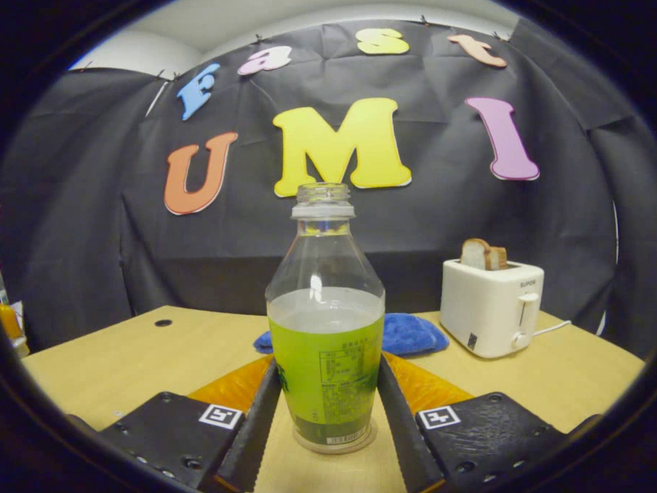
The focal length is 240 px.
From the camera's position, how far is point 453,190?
0.49 metres

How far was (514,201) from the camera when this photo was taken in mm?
440

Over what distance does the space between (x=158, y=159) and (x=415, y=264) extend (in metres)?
1.10

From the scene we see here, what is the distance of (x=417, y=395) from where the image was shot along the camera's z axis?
77mm

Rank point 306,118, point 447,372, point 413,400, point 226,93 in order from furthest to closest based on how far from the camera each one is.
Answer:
point 226,93 > point 306,118 > point 447,372 > point 413,400

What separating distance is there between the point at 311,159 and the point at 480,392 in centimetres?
67.9

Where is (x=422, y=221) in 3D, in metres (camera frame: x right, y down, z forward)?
(0.222, -0.070, 0.519)

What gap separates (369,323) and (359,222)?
0.48 m

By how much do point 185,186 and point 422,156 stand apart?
0.78m

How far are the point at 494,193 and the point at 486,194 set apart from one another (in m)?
0.02

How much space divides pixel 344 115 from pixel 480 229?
19.95 inches

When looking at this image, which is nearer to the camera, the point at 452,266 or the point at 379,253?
the point at 452,266

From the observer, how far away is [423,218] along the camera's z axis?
1.697ft

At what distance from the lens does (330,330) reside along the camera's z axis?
9.0 centimetres

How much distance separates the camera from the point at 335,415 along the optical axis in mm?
96

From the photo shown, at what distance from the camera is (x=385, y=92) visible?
54.0 cm

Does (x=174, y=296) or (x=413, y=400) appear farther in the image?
(x=174, y=296)

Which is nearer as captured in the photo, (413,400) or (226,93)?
(413,400)

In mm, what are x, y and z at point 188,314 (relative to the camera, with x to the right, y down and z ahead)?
(-439, 235, 600)

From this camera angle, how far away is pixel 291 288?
3.92 inches

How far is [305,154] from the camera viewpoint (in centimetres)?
60.0

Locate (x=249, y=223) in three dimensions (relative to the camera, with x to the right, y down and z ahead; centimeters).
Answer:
(-22.6, -7.6, 63.4)

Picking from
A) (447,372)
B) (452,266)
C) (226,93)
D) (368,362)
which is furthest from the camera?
(226,93)
